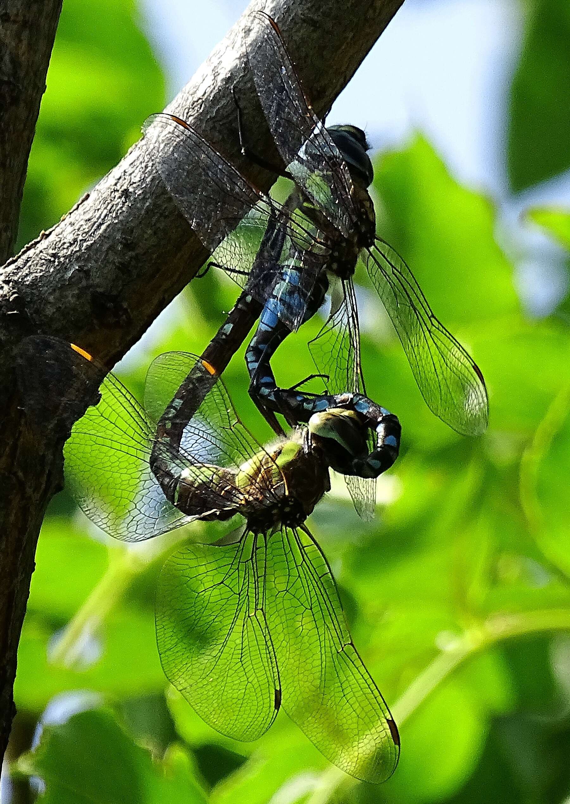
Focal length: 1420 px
Depth of the surface at (261,643) from the viewer? Answer: 20.8cm
Which one's further back, the dragonfly located at (241,579) or the surface at (16,356)? Answer: the dragonfly located at (241,579)
In this picture, how far from the camera is the mating dragonfly pair? Answer: 20.1cm
Can you tell how far the surface at (246,242) is from the camera? Answer: 19.8cm
Work out how far the surface at (45,7) is from the camera's viewpoint. Answer: 18.2cm
